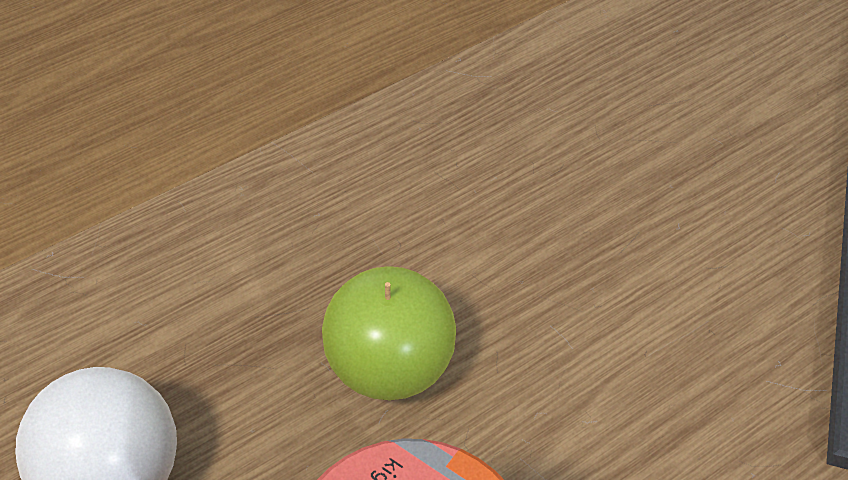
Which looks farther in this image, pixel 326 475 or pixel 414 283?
pixel 414 283

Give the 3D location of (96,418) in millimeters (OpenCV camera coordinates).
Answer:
(-133, 73, 431)

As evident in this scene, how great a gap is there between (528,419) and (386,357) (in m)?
0.082

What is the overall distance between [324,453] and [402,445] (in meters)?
0.143

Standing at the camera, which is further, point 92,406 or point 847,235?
point 847,235

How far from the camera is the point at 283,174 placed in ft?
1.973

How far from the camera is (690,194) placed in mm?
594

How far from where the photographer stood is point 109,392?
0.440 metres

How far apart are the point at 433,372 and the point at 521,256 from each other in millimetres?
108

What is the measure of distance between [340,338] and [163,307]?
11.7 cm

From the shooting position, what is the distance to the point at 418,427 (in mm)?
503

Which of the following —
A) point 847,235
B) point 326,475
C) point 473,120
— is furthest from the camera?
point 473,120

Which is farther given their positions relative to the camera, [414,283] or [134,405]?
[414,283]

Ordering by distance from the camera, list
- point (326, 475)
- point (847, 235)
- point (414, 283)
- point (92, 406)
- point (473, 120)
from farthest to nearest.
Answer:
point (473, 120), point (847, 235), point (414, 283), point (92, 406), point (326, 475)

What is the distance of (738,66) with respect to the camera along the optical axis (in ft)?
2.164

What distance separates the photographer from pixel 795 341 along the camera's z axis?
53.4 cm

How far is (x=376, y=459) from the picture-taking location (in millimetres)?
357

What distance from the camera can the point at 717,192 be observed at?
595 millimetres

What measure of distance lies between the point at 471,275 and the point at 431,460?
0.690ft

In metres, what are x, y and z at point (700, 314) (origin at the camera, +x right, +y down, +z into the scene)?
(0.142, 0.038, 0.544)

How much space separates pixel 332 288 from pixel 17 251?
42.70 inches

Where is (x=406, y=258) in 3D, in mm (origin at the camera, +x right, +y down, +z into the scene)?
(-9, 10, 565)

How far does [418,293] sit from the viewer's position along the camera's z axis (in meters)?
0.482
